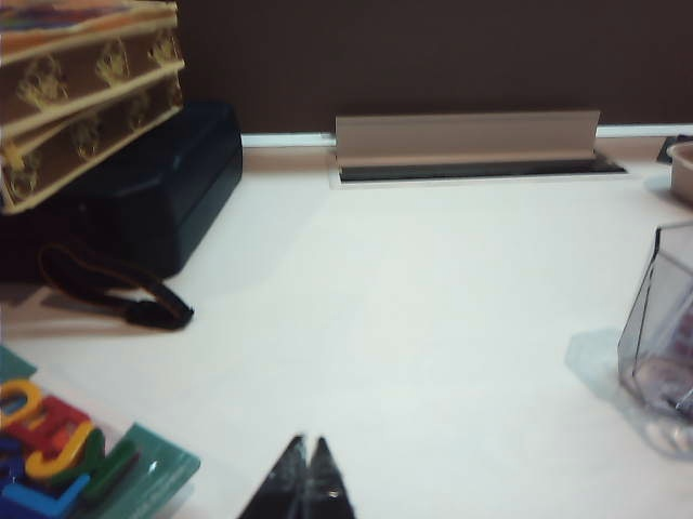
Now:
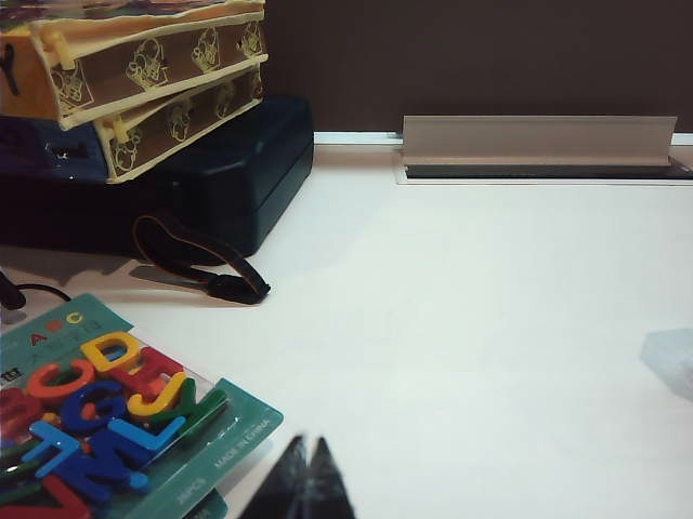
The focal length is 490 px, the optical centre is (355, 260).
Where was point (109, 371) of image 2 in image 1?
[6, 427]
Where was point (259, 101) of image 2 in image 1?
[179, 108]
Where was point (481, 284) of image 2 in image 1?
[412, 294]
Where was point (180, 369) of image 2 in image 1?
[86, 418]
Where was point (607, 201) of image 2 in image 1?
[535, 199]
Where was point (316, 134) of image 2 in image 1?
[245, 137]
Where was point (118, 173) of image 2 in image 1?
[15, 202]
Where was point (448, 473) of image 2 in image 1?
[375, 502]
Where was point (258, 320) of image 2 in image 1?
[178, 348]
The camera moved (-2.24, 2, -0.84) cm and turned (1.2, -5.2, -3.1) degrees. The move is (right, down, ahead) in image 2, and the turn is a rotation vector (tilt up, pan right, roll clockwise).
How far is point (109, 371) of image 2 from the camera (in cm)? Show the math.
Match in image 1: (6, 427)
Lens distortion: small
Corrected for the turn = (6, 427) rotated by (-1.2, 5.2, 3.1) degrees = (59, 411)
Parallax in x = 59 - 109 = -50 px
Pixels from centre = 59 - 355 = -296 px
Depth = (focal length * move right - pixels from centre * move ahead) / parallax = (490 * (-2.24) - (-296) * (-0.84)) / (-50) = (-1097.6 - 248.64) / (-50) = -1346.24 / (-50) = 26.9 cm
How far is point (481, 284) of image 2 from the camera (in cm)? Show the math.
Match in image 1: (412, 294)
Lens distortion: small
Corrected for the turn = (412, 294) rotated by (-1.2, 5.2, 3.1) degrees = (456, 309)
Parallax in x = 456 - 481 = -25 px
Pixels from centre = 456 - 355 = 101 px
Depth = (focal length * move right - pixels from centre * move ahead) / parallax = (490 * (-2.24) - 101 * (-0.84)) / (-25) = (-1097.6 - (-84.84)) / (-25) = -1012.76 / (-25) = 40.5 cm
